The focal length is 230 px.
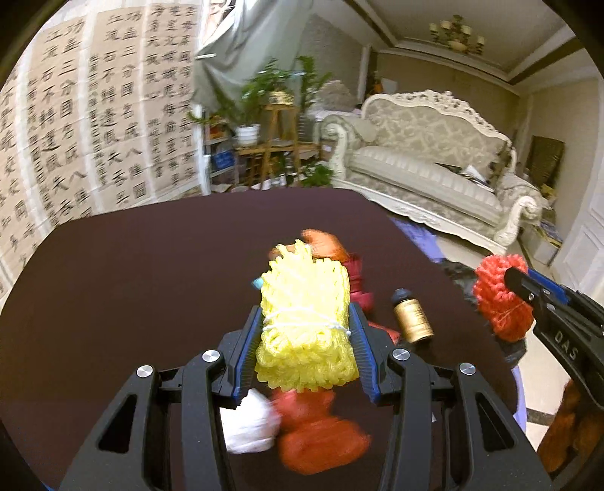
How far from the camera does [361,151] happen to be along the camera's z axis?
1630 millimetres

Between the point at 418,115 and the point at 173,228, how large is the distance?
2.296m

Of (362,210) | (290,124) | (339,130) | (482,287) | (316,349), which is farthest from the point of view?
(339,130)

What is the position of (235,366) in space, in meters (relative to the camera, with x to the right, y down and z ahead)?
(-0.025, 0.040, 0.072)

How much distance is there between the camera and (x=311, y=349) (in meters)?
0.091

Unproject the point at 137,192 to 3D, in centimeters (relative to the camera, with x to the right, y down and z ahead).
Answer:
(-81.8, -30.3, 88.5)

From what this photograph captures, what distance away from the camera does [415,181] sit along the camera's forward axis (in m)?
1.468

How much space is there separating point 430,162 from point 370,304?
6.227 feet

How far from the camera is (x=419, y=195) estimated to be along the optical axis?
4.975 feet

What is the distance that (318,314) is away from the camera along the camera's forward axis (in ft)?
0.331

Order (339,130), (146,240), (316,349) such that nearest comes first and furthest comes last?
(316,349)
(146,240)
(339,130)

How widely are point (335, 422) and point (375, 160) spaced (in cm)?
173.2

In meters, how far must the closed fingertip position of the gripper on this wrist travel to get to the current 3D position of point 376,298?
0.151

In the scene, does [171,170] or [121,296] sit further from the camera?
[171,170]

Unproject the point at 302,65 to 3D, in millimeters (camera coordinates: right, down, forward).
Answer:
(-16, -1145, 1064)

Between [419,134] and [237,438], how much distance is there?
7.735 feet

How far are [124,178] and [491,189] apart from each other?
2.352 meters

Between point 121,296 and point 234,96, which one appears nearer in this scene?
point 121,296

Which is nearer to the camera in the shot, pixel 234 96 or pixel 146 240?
pixel 146 240

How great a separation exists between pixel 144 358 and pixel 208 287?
111 millimetres

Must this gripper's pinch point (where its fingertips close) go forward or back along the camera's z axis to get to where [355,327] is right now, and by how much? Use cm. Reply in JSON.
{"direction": "back", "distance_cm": 3.2}

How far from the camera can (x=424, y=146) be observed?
1.794m

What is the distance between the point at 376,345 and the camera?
0.084 meters

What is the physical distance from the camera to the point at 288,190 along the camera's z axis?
18.61 inches

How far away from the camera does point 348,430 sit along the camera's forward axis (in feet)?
0.385

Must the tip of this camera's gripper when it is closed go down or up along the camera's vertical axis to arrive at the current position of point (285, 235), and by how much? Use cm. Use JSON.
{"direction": "up", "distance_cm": 6.2}

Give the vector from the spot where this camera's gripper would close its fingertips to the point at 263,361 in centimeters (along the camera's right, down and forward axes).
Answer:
(-1.8, 1.2, -3.7)
